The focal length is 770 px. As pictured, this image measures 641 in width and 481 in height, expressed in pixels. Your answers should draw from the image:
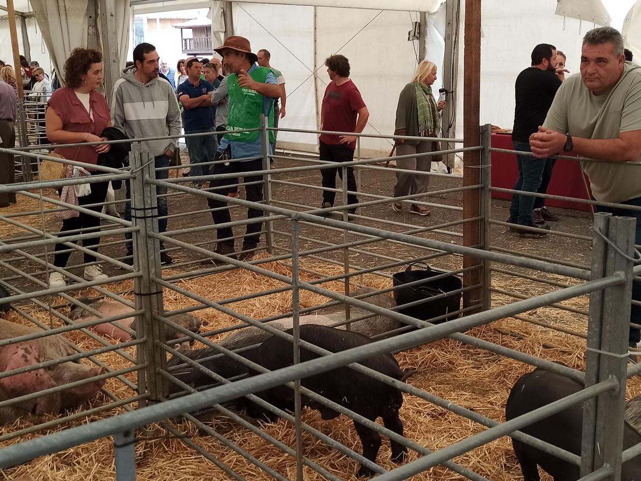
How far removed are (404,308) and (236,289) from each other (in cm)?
178

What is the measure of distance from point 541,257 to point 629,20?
4485 millimetres

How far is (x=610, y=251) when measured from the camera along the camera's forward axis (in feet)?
5.64

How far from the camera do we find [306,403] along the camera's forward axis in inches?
155

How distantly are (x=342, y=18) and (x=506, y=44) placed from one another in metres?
3.67

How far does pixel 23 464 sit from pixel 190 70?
5.34 m

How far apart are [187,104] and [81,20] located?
5.34 feet

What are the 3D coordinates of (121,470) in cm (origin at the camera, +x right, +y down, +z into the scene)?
(-32, 37, 124)

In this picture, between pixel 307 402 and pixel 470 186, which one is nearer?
pixel 307 402

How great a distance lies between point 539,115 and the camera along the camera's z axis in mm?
7459

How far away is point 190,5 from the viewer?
1735 cm

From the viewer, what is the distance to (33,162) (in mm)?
11735

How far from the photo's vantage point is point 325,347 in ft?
11.6

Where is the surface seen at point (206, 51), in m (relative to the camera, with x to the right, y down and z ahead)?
(-3.39, -5.60, 22.71)

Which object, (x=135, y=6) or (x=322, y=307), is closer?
(x=322, y=307)

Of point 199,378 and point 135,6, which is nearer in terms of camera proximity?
point 199,378

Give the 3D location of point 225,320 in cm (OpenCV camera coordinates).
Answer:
(-68, 58, 552)

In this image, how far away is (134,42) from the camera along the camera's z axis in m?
23.0

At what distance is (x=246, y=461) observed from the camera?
3598mm

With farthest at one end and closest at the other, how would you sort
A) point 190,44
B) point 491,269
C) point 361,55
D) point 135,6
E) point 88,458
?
point 190,44, point 135,6, point 361,55, point 491,269, point 88,458

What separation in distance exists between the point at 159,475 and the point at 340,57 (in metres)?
4.97

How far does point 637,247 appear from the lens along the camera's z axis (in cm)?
181

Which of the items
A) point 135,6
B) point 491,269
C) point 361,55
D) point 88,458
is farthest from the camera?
point 135,6
